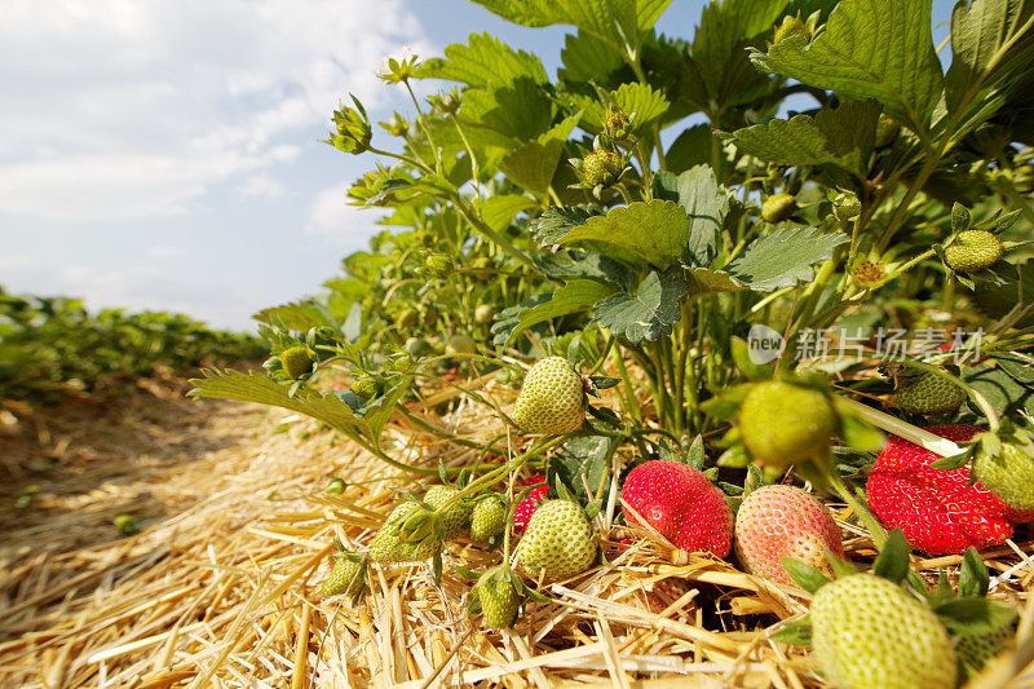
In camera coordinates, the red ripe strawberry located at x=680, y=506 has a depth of 0.180 m.
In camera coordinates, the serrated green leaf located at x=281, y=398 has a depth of 0.214 m.
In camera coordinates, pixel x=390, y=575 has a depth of 0.222 m.
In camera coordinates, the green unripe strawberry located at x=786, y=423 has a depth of 0.122 m.
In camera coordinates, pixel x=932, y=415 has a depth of 0.201 m.
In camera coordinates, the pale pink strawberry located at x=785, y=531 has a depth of 0.165 m.
